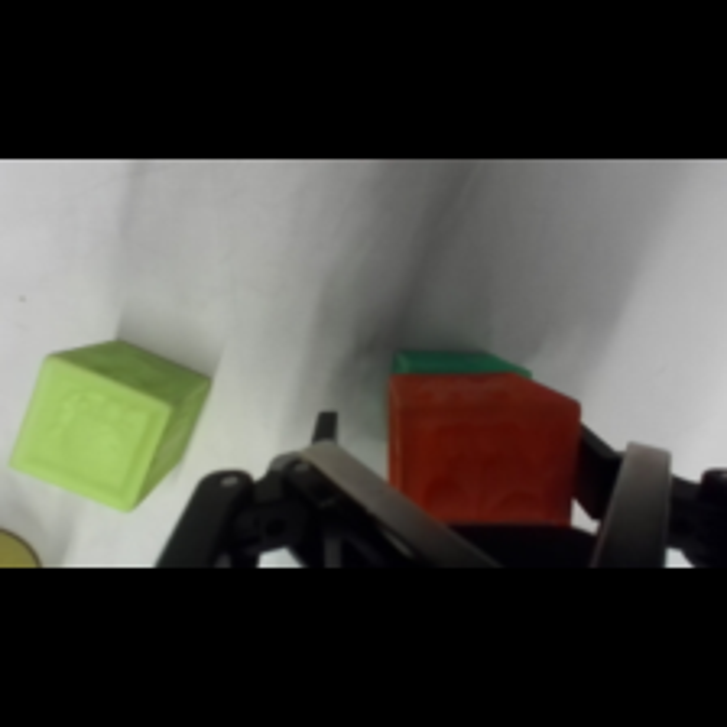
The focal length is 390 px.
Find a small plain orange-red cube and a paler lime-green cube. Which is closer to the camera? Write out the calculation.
Small plain orange-red cube: at (501, 449), depth ~ 12.2 cm
Paler lime-green cube: at (108, 423), depth ~ 16.8 cm
Comparison: 12.2 < 16.8
Closer to the camera: small plain orange-red cube
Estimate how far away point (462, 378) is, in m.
0.16
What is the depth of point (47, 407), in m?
0.17
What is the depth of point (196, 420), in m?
0.22
